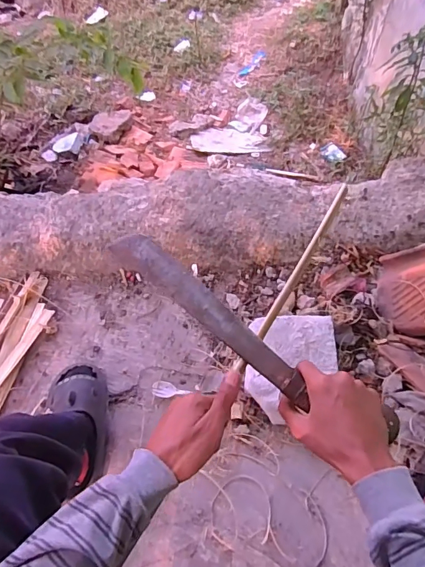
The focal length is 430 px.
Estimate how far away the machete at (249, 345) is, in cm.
51.7
